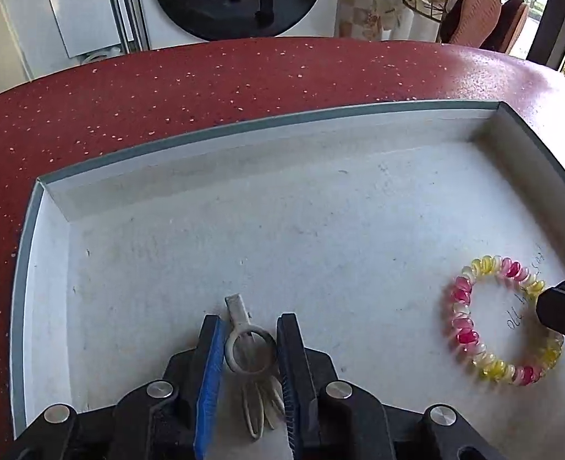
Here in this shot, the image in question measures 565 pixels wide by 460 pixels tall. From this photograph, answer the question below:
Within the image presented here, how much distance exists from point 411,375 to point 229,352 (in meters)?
0.074

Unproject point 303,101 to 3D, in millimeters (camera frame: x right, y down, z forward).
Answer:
(16, -91, 228)

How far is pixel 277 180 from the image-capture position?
0.570ft

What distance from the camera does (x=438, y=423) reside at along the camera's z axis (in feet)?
0.206

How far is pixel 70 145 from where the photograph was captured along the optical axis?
0.648 feet

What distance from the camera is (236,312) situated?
13.0 centimetres

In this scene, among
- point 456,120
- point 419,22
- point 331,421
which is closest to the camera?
point 331,421

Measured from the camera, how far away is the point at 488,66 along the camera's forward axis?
300 mm

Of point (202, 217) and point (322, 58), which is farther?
point (322, 58)

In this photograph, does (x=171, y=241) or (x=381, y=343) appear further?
(x=171, y=241)

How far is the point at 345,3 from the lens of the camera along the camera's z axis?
3.138 ft

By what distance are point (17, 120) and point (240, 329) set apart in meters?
0.271

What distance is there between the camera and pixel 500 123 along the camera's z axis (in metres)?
0.196

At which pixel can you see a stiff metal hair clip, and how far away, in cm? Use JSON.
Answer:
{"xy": [251, 349], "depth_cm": 12.1}

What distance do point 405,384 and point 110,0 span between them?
0.851 meters

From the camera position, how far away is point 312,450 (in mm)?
63

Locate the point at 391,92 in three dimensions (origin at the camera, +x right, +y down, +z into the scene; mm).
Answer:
(87, -107, 242)
